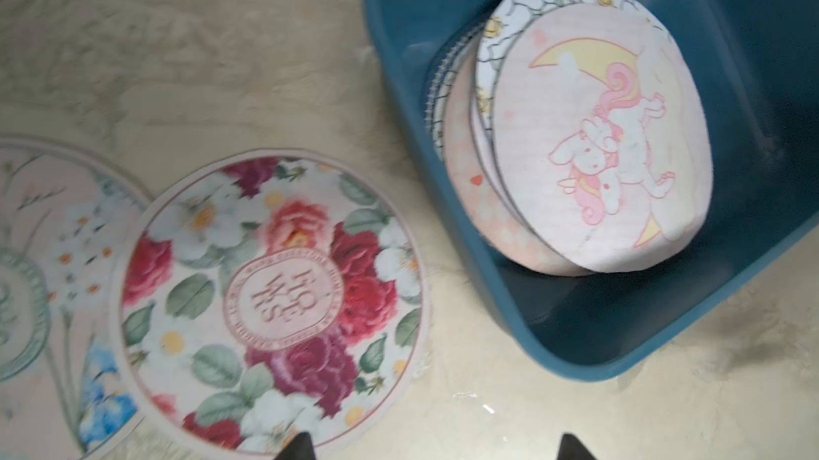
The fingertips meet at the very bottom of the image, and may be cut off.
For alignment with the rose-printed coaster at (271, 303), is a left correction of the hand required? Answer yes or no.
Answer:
Yes
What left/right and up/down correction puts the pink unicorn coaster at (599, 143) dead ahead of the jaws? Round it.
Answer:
4 inches to the right / 2 inches up
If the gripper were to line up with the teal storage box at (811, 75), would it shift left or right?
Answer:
Right
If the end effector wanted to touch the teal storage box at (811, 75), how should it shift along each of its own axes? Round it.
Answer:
12 inches to the right / 4 inches up / 10 inches forward
